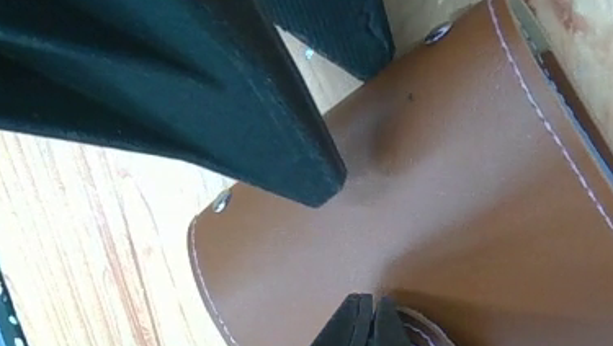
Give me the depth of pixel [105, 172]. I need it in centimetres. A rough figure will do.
22 centimetres
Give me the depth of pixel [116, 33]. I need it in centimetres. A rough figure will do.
11 centimetres
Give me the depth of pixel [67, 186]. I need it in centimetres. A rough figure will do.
23 centimetres
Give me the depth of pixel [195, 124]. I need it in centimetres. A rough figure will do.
13 centimetres
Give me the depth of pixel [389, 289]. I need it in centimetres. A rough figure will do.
15 centimetres
